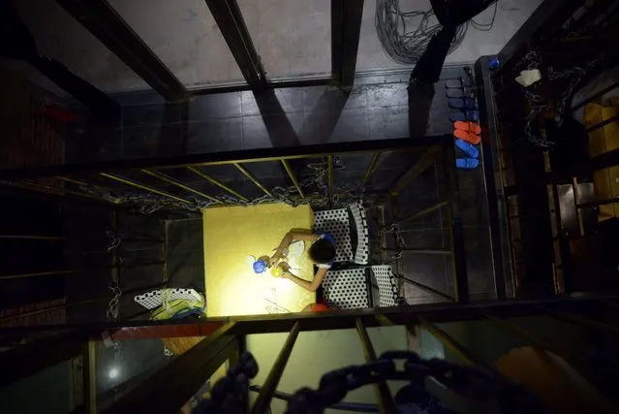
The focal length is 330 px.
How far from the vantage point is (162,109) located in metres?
3.35

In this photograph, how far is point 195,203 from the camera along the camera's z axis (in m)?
2.88

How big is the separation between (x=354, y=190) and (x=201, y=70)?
201cm

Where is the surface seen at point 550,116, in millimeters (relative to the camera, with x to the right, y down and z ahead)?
(2073, -774, 2857)

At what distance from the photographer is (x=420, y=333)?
64.6 inches

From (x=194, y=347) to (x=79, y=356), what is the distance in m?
0.76

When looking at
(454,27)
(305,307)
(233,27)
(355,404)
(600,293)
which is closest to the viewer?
(600,293)

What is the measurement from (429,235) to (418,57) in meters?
1.81

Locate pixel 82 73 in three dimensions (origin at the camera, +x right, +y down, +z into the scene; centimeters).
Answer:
(-241, -142, 354)

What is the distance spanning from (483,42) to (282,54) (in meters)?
2.08

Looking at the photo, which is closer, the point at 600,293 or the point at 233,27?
the point at 600,293

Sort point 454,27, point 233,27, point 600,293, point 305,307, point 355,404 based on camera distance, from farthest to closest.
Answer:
point 305,307 → point 454,27 → point 233,27 → point 355,404 → point 600,293

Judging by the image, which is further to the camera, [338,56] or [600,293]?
[338,56]

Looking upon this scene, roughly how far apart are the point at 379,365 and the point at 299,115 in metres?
2.77

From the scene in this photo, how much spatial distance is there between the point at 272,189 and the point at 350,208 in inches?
31.8

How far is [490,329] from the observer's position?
1324 mm

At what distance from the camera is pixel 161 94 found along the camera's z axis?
3.19 meters

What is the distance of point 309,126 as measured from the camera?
3.26 m

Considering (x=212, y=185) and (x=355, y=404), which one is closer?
(x=355, y=404)

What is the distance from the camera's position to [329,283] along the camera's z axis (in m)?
3.43

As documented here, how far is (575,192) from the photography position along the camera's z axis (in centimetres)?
245

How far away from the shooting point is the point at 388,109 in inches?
129

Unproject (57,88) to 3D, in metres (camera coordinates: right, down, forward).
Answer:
(-2.61, -1.22, 3.44)
